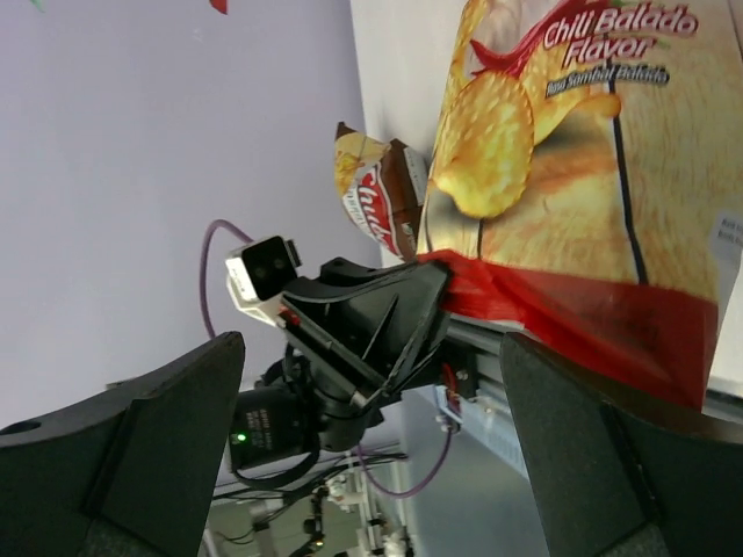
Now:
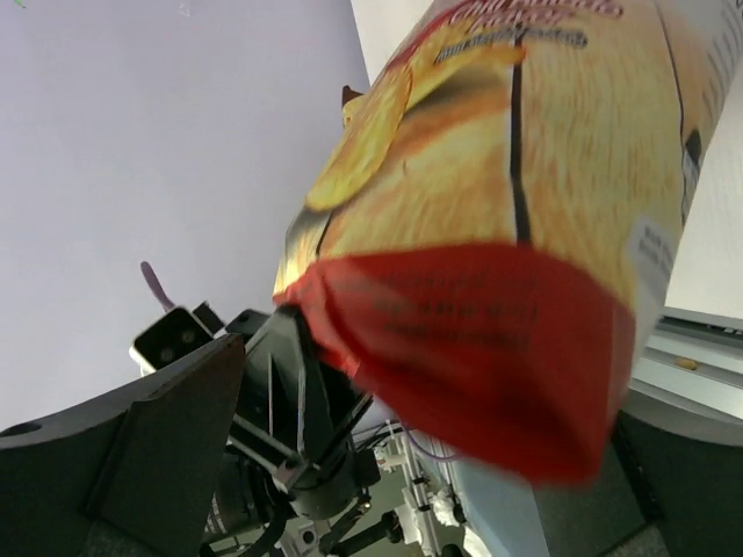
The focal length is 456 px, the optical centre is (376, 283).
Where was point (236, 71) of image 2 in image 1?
[238, 96]
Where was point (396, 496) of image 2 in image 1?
[349, 537]
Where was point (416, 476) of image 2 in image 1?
[372, 517]
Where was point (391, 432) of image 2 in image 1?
[350, 465]
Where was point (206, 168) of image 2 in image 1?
[197, 184]
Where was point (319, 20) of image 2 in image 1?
[324, 59]
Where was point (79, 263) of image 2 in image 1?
[56, 261]
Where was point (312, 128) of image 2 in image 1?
[305, 157]
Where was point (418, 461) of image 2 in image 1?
[376, 501]
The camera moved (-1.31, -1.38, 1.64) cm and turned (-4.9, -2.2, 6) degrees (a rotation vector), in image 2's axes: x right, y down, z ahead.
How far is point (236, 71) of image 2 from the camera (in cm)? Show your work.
Same point in image 1: (238, 96)
Lens distortion: small
With the camera's turn undone = (238, 96) rotated by (4.9, 2.2, -6) degrees = (231, 67)
Disparity in x = 231 − 236 = -5 px, too small to triangulate
Estimated depth ≈ 79.4 cm
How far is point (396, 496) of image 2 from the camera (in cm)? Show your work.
Same point in image 1: (349, 537)
Lens distortion: small
With the camera's turn undone = (349, 537) rotated by (4.9, 2.2, -6) degrees = (391, 489)
Disparity in y = 489 − 496 = -7 px, too small to triangulate
Estimated depth ≈ 150.3 cm
